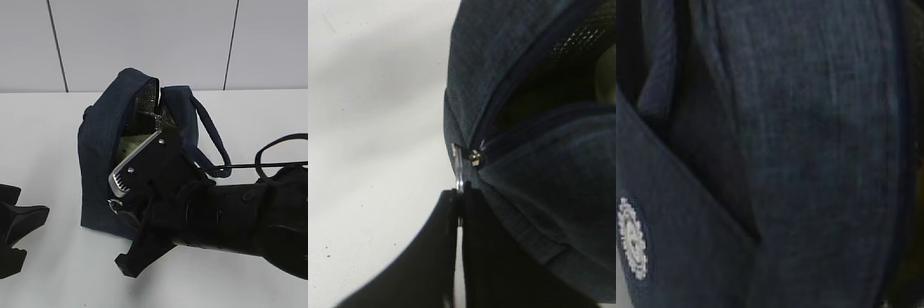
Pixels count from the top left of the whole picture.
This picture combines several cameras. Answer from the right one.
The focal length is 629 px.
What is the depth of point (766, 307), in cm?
17.9
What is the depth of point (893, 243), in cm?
17.6
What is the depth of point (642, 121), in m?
0.22
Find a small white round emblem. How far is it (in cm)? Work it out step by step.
Location: (633, 238)
Opposite edges: (623, 197), (641, 280)
Span in pixels = √((641 − 623)² + (280 − 197)²) = 85 px
Real span ≈ 3.5 cm
Depth = focal length × real span / span in pixels = 629 × 3.5 / 85 = 25.9 cm
